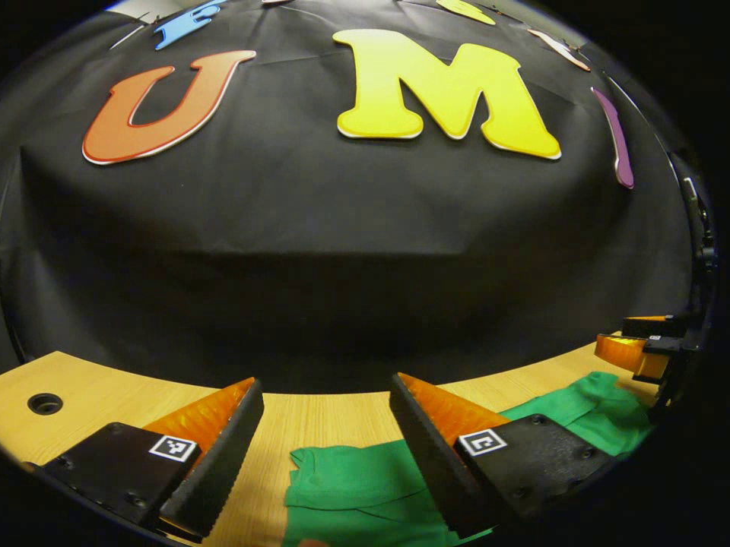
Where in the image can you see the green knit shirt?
(363, 485)

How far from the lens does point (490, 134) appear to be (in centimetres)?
25.9

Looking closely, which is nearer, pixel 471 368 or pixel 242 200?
pixel 242 200

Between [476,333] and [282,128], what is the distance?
0.39 meters

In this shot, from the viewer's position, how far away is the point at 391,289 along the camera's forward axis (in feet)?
0.91

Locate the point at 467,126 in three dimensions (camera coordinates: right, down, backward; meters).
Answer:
(0.152, -0.225, -0.257)

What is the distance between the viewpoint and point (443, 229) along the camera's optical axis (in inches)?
10.81

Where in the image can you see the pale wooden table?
[112, 395]

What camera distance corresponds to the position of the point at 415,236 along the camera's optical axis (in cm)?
27.1

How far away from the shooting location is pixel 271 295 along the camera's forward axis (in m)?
0.26

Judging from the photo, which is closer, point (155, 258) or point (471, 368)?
point (155, 258)

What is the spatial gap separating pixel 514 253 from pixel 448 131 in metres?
0.20

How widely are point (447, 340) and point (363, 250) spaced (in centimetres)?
17.4

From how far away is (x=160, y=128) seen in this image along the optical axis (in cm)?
19.2

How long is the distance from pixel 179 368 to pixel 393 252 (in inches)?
13.35

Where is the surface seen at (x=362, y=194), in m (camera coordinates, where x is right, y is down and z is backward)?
(-0.001, -0.099, -0.259)

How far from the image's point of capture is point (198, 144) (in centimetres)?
21.6

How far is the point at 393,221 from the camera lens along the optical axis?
26.6cm
